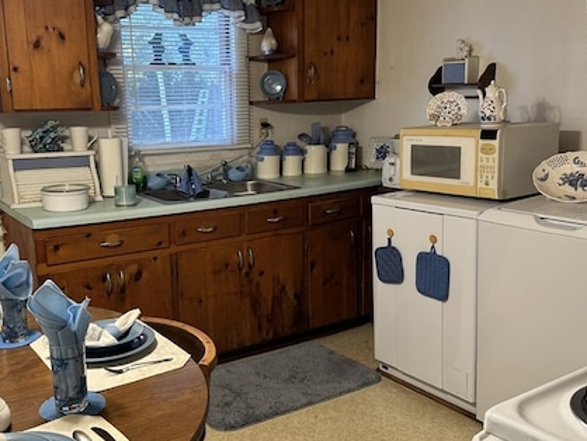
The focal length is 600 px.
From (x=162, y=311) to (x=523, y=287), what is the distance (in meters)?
1.70

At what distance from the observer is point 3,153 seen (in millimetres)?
3051

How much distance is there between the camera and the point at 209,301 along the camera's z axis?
10.7 feet

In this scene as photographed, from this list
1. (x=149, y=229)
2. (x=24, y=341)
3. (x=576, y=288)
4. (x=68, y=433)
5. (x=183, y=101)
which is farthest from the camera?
(x=183, y=101)

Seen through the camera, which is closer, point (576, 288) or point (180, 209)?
point (576, 288)

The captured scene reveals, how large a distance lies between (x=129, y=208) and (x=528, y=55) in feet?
7.22

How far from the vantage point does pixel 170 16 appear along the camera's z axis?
345 cm

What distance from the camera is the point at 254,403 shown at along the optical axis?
292 cm

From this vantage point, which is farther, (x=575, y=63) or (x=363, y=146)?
(x=363, y=146)

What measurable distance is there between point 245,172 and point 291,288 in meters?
0.83

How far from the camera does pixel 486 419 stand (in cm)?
124

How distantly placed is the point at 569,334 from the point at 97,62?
2.54 meters

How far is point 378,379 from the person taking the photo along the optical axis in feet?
10.5

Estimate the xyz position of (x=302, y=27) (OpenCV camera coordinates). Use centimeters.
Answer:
(5, -119, 376)

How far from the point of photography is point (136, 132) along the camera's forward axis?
11.8ft

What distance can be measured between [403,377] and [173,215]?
1.44 metres

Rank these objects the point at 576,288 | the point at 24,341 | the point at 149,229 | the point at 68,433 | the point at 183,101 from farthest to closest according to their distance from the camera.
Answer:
the point at 183,101 → the point at 149,229 → the point at 576,288 → the point at 24,341 → the point at 68,433

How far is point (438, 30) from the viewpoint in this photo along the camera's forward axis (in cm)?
373

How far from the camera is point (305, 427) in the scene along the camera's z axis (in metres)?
2.73

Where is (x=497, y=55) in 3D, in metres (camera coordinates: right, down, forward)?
(1.10, -0.90, 3.43)

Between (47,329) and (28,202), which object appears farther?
(28,202)

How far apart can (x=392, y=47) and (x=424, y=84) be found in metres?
0.38

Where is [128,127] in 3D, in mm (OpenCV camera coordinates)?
(-987, -559, 3542)
